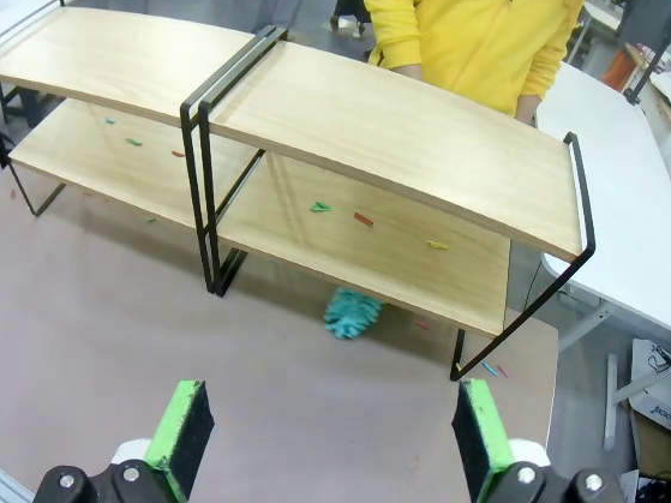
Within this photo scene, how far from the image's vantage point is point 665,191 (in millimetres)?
1086

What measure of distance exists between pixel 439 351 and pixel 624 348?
155.9cm

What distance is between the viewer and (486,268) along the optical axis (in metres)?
0.579

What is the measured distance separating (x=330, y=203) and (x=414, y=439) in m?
0.362

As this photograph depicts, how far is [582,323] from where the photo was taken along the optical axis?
1.032 meters

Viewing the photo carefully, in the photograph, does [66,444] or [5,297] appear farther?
[5,297]

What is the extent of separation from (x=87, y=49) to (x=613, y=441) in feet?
6.525

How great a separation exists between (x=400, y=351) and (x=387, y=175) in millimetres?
358

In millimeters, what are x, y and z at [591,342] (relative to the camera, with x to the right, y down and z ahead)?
(1134, 390, 1653)

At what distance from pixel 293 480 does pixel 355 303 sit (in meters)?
0.277

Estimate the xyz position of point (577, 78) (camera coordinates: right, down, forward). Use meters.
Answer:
(0.935, -0.675, 1.397)

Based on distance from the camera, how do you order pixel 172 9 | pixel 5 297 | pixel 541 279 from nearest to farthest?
pixel 5 297
pixel 541 279
pixel 172 9

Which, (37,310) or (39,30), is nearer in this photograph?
(39,30)

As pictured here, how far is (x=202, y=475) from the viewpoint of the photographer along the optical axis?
506 millimetres

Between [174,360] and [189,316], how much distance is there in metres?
0.076

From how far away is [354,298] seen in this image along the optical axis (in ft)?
2.154

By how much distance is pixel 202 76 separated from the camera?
439mm

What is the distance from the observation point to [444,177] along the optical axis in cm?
40.0

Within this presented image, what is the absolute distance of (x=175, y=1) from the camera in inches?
119.25

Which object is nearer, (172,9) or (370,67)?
(370,67)

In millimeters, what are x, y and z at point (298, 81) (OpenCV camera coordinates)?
(-40, -189, 454)

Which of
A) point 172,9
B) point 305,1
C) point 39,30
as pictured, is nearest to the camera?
point 39,30

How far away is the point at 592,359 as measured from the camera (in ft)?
5.265
